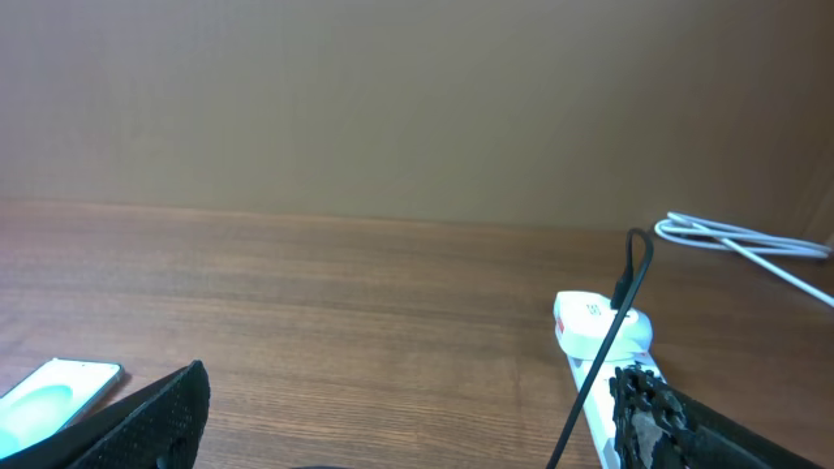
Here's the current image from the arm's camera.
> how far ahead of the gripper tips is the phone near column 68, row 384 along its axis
17.2 cm
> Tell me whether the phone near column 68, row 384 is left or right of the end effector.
left
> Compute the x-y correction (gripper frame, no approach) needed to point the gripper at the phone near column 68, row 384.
26.7 cm to the left, 17.0 cm down
